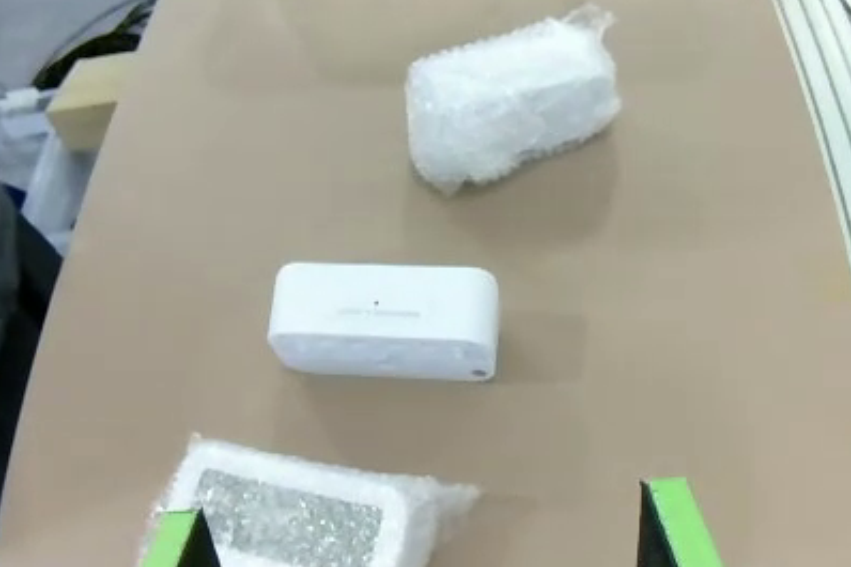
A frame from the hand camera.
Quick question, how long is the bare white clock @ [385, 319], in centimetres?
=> 13.3 cm
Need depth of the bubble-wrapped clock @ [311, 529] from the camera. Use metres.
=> 0.402 m
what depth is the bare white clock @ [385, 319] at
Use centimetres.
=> 44.1 cm
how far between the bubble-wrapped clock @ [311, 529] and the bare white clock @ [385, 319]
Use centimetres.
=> 12.4 cm
